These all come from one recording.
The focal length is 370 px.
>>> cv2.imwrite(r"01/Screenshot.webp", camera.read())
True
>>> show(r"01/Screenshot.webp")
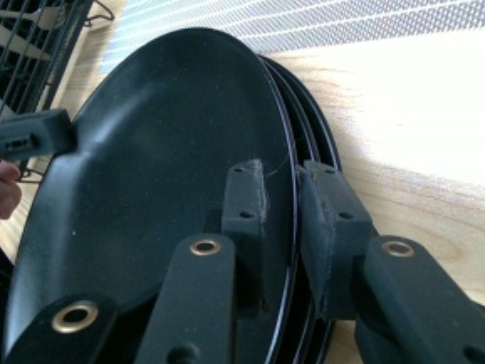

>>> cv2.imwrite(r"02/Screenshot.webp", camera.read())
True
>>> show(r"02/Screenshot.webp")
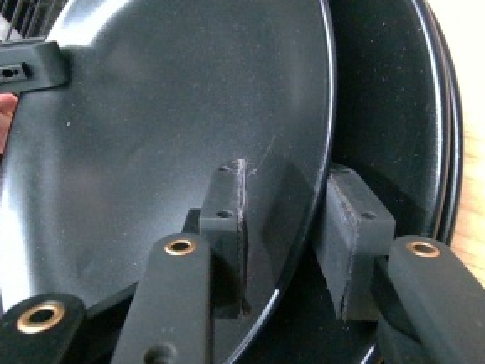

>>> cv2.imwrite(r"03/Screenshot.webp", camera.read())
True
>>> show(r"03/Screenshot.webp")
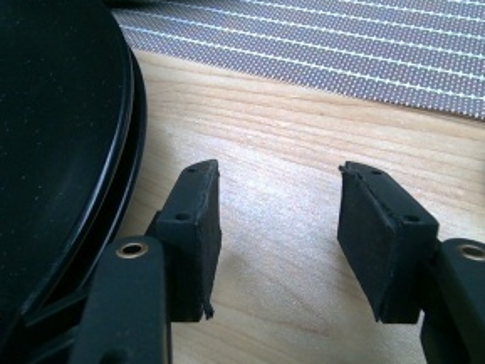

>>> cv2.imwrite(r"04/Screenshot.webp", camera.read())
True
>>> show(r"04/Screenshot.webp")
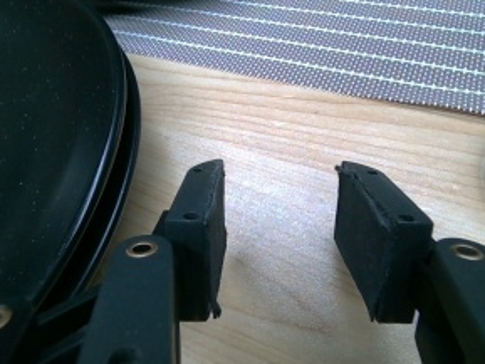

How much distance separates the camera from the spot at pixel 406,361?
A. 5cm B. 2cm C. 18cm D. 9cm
D
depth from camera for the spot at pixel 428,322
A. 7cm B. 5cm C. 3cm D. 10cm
A
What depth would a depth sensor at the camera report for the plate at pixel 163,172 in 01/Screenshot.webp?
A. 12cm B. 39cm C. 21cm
C
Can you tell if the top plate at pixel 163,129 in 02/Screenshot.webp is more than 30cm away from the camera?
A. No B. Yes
A
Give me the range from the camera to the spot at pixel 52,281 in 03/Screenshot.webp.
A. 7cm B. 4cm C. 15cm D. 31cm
A
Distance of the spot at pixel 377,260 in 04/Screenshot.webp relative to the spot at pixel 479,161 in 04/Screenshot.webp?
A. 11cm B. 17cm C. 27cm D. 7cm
D
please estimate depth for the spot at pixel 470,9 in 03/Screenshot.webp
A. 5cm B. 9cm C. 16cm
C
